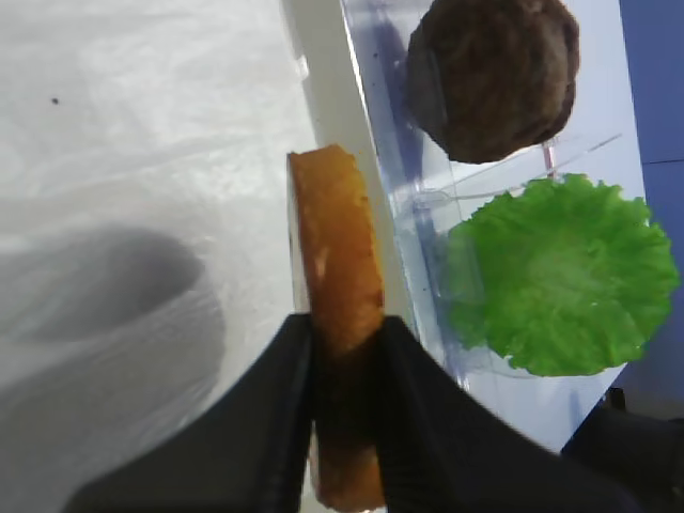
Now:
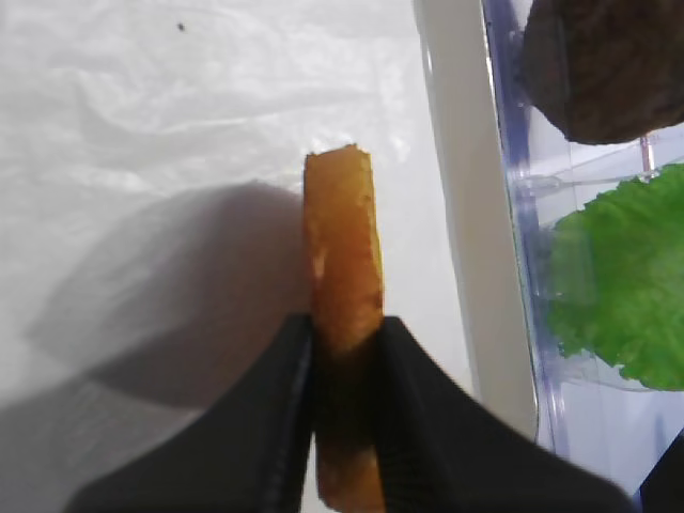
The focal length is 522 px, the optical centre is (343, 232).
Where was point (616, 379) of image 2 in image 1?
[506, 369]
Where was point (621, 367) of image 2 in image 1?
[510, 357]
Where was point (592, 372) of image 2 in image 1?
[488, 363]
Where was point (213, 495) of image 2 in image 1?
on the gripper
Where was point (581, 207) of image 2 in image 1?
[467, 218]
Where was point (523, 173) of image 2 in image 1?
[418, 188]
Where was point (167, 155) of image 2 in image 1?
[49, 216]
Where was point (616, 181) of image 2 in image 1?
[490, 195]
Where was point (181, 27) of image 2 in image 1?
[55, 101]
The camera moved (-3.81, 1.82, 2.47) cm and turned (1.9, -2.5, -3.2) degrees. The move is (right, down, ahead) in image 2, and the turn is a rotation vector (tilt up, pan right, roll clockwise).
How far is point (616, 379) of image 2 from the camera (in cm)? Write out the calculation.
Same point in image 1: (506, 369)
Lens distortion: small
With the camera's turn undone = (506, 369) rotated by (-1.9, 2.5, 3.2) degrees = (524, 400)
Shift in x = 524 - 616 = -92 px
Pixels from centre = 524 - 343 = 181 px
Depth = (focal length * move right - pixels from centre * move ahead) / shift = (522 * (-3.81) - 181 * 2.47) / (-92) = (-1988.82 - 447.07) / (-92) = -2435.89 / (-92) = 26.5 cm
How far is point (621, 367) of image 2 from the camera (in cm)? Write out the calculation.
Same point in image 1: (510, 357)
Lens distortion: small
With the camera's turn undone = (510, 357) rotated by (-1.9, 2.5, 3.2) degrees = (529, 387)
Shift in x = 529 - 621 = -92 px
Pixels from centre = 529 - 343 = 186 px
Depth = (focal length * move right - pixels from centre * move ahead) / shift = (522 * (-3.81) - 186 * 2.47) / (-92) = (-1988.82 - 459.42) / (-92) = -2448.24 / (-92) = 26.6 cm
